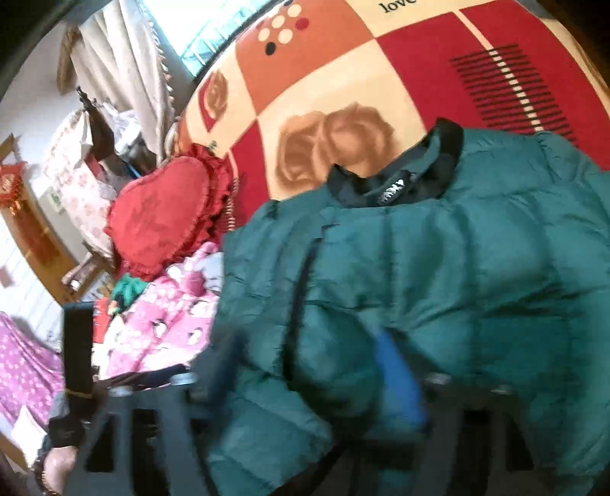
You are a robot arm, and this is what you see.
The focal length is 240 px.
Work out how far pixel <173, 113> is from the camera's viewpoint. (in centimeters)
Approx. 57.1 cm

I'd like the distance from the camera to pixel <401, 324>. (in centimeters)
Approx. 13.1 cm

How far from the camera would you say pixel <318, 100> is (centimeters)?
Approx. 27.5 cm

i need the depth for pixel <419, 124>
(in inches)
Approx. 8.1 in

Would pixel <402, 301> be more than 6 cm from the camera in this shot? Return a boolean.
True

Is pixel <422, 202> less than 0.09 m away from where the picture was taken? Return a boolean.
False

